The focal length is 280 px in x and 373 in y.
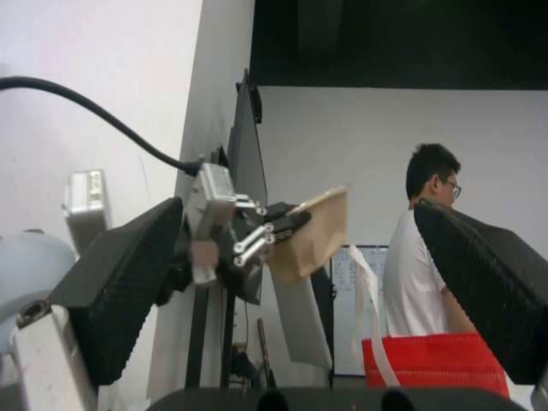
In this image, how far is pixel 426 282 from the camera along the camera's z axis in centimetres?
100.6

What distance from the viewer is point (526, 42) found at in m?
3.33

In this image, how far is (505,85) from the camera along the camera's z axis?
11.552ft

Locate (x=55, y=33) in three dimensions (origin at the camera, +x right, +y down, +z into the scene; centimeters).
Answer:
(-94.5, -55.1, 115.8)

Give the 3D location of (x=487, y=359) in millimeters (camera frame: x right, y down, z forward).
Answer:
(180, 99, 234)

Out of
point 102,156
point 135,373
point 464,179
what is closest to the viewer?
point 135,373

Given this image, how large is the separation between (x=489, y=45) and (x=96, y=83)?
4229 mm

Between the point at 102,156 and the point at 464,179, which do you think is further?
the point at 464,179

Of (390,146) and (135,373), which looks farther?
(390,146)

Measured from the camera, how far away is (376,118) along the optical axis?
3572 mm

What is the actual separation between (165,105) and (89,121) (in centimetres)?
29.6

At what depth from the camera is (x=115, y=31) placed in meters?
1.14

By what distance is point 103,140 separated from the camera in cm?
102.8

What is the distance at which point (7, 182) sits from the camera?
100.5cm

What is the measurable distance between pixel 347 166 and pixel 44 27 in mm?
2945

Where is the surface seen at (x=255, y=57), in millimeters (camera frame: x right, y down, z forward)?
(-281, -1472, 3652)

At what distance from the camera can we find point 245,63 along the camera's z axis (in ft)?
6.96

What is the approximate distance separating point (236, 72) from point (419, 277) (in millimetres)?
1440

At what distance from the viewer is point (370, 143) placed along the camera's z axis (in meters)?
3.49

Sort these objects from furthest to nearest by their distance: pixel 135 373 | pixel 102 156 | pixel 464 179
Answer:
1. pixel 464 179
2. pixel 102 156
3. pixel 135 373

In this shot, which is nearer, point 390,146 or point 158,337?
point 158,337

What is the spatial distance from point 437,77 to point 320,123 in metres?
1.60

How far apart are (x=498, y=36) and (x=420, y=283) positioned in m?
3.66
